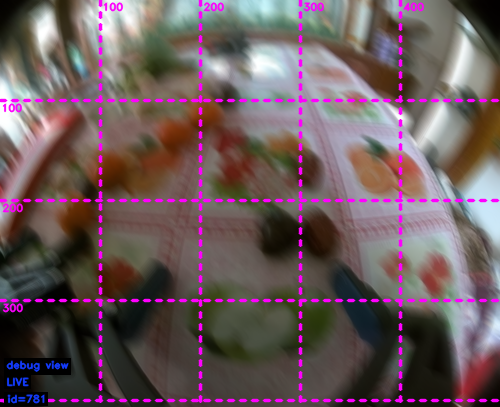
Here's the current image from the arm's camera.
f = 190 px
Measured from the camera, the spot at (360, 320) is 6.6cm away.
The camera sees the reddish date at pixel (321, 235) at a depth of 10.7cm.
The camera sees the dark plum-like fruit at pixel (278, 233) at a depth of 10.5cm.
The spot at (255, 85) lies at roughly 24.8cm from the camera.
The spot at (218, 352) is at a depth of 8.6cm.
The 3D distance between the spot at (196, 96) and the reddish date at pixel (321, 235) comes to 22.7cm.
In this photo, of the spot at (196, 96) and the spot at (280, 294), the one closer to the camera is the spot at (280, 294).
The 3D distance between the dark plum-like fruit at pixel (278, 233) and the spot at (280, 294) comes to 3.7cm.
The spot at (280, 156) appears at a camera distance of 16.2cm.
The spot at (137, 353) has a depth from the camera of 8.0cm.
